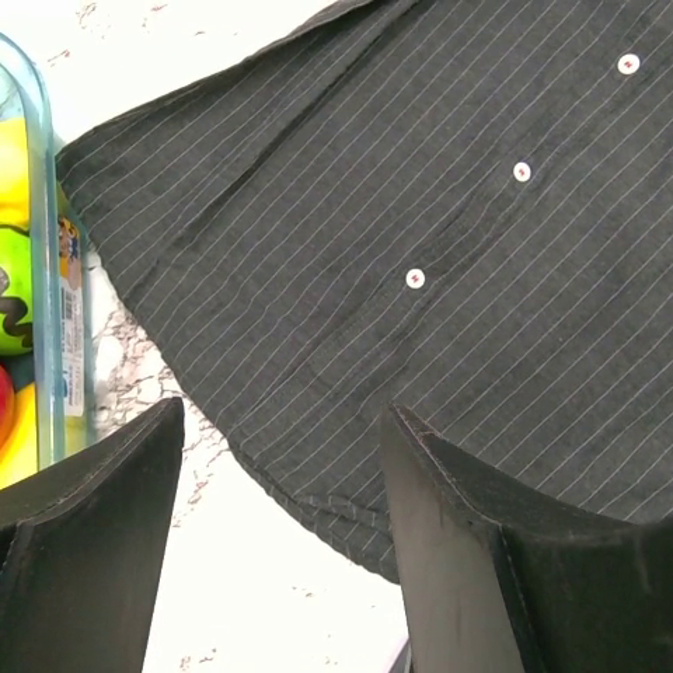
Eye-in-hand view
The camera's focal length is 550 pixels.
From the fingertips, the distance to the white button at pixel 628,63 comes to 0.326 metres.
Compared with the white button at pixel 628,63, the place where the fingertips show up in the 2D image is lower.
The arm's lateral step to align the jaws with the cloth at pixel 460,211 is 0.102 metres right.
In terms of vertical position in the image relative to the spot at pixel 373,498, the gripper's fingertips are further up.
